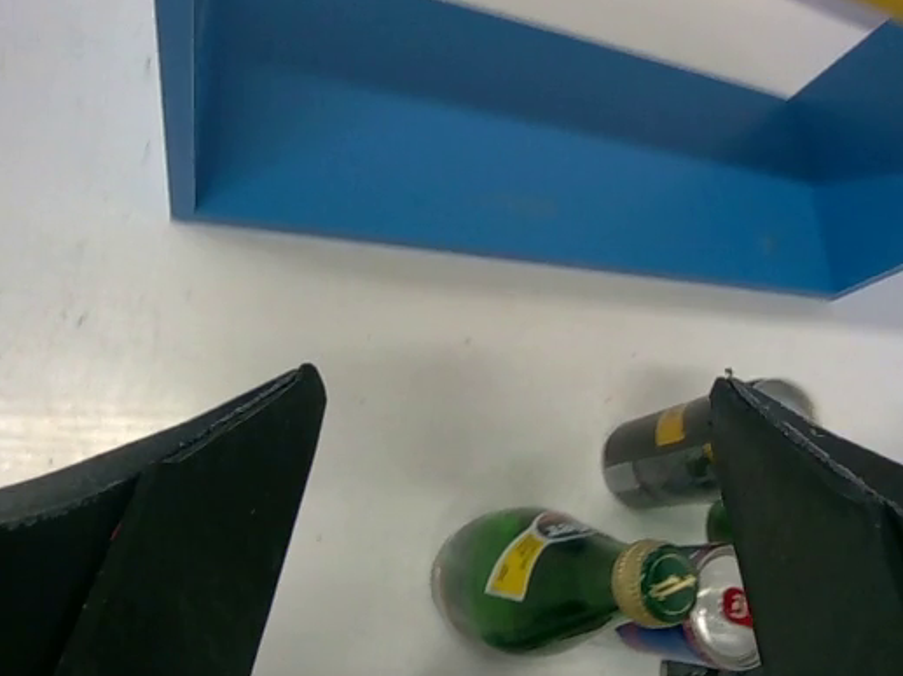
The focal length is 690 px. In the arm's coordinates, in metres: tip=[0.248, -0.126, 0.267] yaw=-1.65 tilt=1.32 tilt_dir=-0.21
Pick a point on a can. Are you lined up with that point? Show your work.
Can: at (715, 636)
Going straight down, the gripper lands at: (311, 512)
Error right in the image ≈ 0.151 m
Error up in the image ≈ -0.055 m
Image right, in the arm's axes = (cos(yaw), sin(yaw)) = (cos(-1.65), sin(-1.65)) = (-0.079, -0.997)
Image up, in the arm's axes = (-sin(yaw), cos(yaw)) = (0.997, -0.079)
Move = error right * image right + error up * image up = 0.151 * (-0.079, -0.997) + (-0.055) * (0.997, -0.079) = (-0.067, -0.146) m
New position = tip + move = (0.248, -0.126) + (-0.067, -0.146) = (0.181, -0.272) m
Length of the move = sqrt((-0.067)^2 + (-0.146)^2) = 0.161 m
Lined up (within 0.02 m)? 0.161 >= 0.02, so no
